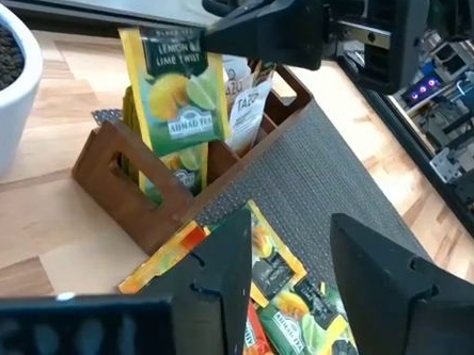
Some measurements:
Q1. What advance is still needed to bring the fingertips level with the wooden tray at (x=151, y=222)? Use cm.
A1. 9cm

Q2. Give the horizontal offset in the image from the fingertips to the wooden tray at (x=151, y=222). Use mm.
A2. left by 82mm

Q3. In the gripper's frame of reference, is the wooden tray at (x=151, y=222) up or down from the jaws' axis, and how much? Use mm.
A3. down by 51mm

